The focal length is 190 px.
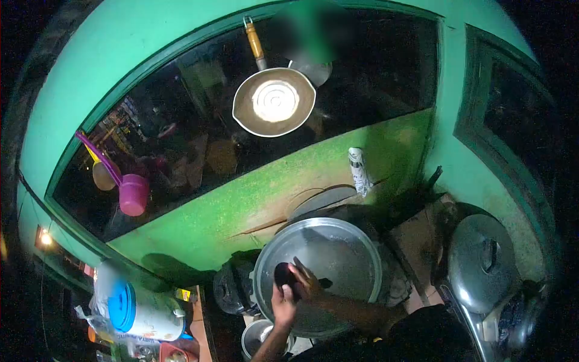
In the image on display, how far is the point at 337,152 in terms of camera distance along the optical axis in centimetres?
70.4

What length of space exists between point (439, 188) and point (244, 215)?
1200 mm

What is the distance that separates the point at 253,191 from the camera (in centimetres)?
69.9

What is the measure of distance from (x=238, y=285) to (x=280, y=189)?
47.0cm

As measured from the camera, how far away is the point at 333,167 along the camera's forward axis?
2.474 feet

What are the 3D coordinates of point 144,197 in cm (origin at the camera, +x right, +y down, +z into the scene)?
(-42.7, 1.9, 44.8)

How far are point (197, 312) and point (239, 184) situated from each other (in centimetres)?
71.9

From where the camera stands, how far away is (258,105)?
1.564ft

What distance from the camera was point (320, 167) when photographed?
2.401 feet

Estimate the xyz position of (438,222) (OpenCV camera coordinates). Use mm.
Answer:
(817, 170, 721)

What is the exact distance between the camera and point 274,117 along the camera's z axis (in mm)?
497

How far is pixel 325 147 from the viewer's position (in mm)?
672

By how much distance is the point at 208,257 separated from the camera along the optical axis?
3.167ft

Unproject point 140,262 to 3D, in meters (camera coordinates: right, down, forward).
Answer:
(-0.996, 0.497, 0.918)

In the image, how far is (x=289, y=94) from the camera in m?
0.462
